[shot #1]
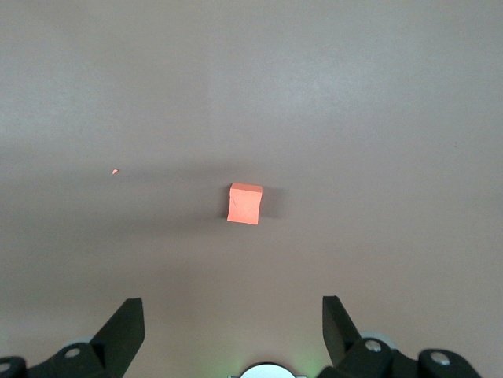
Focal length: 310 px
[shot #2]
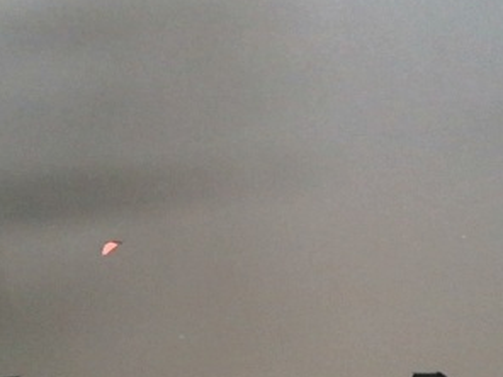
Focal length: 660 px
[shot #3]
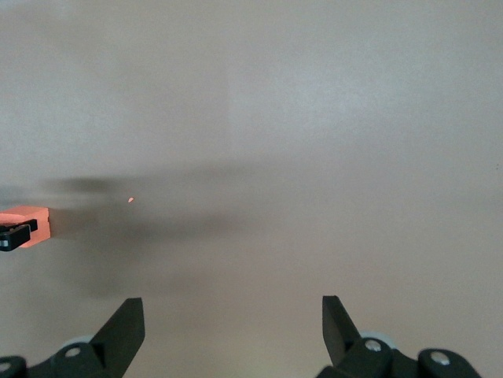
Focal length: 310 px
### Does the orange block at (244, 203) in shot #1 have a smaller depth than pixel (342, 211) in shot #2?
no

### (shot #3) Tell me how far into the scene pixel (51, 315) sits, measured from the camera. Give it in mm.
656 mm

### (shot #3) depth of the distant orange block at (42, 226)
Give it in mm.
597 mm

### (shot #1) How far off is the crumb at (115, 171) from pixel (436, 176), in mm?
643 mm

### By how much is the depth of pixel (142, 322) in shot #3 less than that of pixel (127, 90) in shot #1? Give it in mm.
416 mm

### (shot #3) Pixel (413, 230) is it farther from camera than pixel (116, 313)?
yes

